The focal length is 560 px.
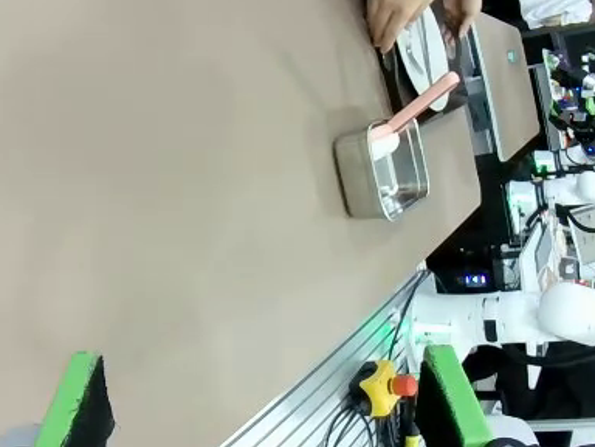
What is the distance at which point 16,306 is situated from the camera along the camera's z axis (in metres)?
0.334

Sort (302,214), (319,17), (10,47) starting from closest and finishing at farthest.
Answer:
1. (10,47)
2. (302,214)
3. (319,17)

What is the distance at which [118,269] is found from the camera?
40.9cm

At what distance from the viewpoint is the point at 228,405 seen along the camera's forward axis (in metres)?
0.492

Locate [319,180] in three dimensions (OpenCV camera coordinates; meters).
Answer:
(0.027, -0.051, 0.669)

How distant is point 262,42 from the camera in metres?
0.602

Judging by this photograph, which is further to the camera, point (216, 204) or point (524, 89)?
point (524, 89)

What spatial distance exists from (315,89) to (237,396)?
380mm

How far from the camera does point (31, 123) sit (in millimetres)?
358

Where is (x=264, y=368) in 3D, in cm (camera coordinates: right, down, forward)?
(-3.2, 14.3, 54.3)

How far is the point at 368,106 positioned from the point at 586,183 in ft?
5.315

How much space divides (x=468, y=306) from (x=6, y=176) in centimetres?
100.5

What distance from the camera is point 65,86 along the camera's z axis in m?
0.383

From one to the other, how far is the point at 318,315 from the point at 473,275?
2.653m

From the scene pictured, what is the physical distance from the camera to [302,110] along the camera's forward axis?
0.656m

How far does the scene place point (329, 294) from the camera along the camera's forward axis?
658mm

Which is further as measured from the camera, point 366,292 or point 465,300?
point 465,300

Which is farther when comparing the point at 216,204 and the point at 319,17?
the point at 319,17

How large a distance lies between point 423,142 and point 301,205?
0.444m

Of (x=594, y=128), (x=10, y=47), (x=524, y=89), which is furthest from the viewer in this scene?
(x=524, y=89)

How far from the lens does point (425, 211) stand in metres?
0.951

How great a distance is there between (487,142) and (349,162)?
64.15 inches

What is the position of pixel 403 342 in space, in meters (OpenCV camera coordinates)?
(0.225, 0.250, 1.160)
